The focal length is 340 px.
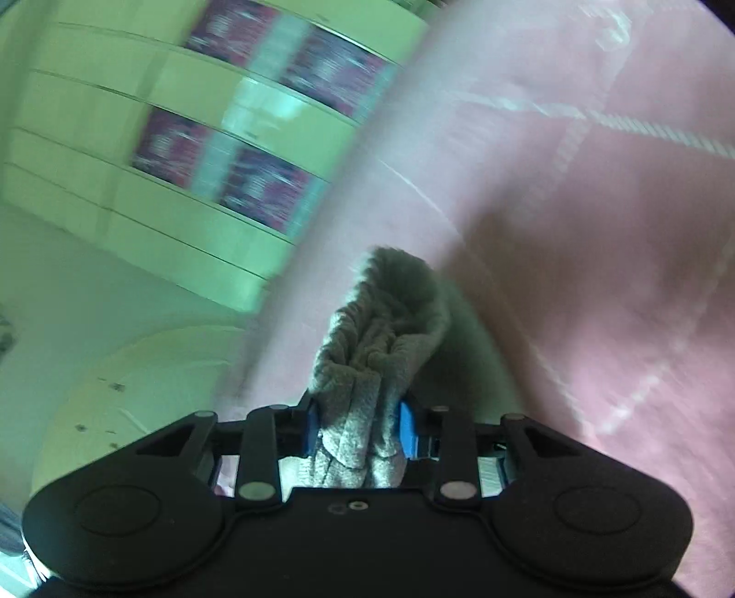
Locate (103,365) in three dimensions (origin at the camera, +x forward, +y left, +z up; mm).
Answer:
(1193, 1138, -219)

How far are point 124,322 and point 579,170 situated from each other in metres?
1.858

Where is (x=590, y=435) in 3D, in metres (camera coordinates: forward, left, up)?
(0.116, -0.098, -0.051)

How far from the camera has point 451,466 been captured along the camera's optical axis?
0.067 m

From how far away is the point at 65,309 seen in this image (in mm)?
1254

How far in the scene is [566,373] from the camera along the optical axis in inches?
5.57

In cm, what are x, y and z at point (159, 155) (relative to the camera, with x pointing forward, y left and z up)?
(153.1, 112.9, 89.4)

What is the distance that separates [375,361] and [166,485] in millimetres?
94

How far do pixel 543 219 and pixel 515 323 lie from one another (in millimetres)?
73

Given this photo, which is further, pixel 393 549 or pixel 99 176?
pixel 99 176

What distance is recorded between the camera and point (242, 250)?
1.908 meters

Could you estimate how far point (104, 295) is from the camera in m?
1.491

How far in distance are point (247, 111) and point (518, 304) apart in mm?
1824

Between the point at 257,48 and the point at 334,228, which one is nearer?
the point at 334,228

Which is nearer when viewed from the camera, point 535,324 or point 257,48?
point 535,324

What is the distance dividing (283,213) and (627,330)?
74.52 inches

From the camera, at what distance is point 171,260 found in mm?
1864

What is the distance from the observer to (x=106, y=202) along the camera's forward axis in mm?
1586

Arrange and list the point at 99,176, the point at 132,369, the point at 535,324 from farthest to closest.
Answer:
the point at 99,176, the point at 132,369, the point at 535,324

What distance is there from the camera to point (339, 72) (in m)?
1.455

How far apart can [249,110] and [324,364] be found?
184.6 centimetres

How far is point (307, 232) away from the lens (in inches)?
44.03

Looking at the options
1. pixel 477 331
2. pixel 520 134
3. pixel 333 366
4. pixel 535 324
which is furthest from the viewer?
pixel 520 134
